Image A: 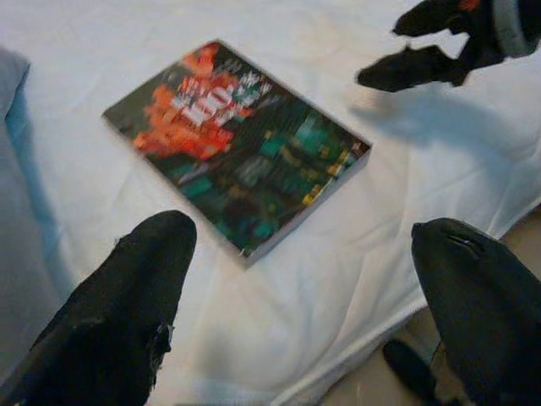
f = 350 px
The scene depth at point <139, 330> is 6.6 centimetres.
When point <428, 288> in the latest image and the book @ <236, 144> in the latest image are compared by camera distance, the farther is the book @ <236, 144> in the latest image.
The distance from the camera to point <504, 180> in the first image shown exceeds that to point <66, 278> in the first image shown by 7.2 centimetres.
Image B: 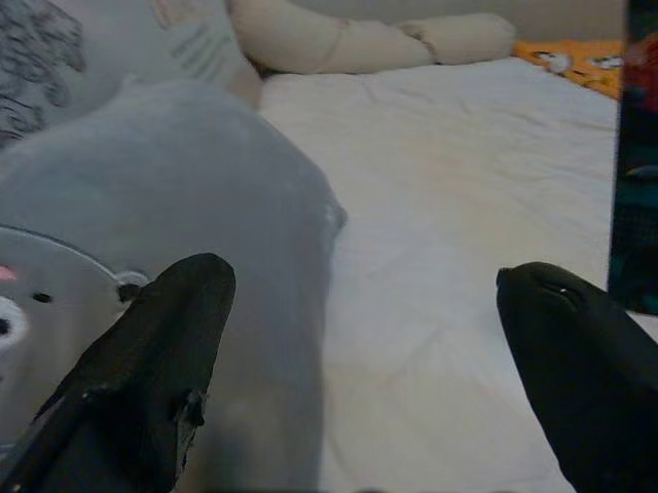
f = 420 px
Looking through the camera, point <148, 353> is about 6.3 centimetres away.
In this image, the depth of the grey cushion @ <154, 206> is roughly 20.6 centimetres.
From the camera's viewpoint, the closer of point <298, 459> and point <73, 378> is point <73, 378>.
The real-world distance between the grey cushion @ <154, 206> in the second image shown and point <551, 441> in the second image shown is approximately 18.9 centimetres.
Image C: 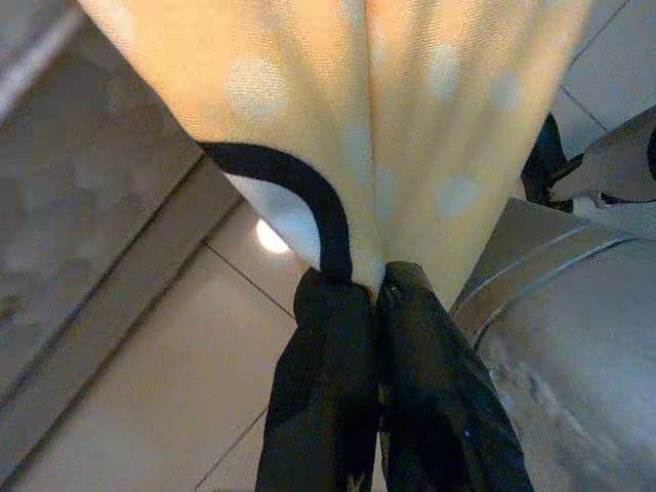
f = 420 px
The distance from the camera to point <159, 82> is 7.6 centimetres.
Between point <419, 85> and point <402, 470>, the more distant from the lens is point <419, 85>.
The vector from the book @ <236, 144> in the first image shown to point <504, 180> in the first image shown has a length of 25.0 centimetres.
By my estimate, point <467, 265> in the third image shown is 12.9 centimetres from the camera.
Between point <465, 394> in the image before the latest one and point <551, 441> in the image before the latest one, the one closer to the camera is point <551, 441> in the image before the latest one.
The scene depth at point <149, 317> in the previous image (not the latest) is 7.0 centimetres.
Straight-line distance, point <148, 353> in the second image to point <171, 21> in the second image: 62.2 centimetres.
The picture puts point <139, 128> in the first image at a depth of 31.0 centimetres.
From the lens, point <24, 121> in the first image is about 33.1 centimetres away.
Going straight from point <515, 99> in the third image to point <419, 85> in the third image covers 3.1 centimetres.
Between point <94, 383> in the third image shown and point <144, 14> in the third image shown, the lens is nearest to point <144, 14> in the third image shown.
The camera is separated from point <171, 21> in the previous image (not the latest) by 56.1 centimetres.
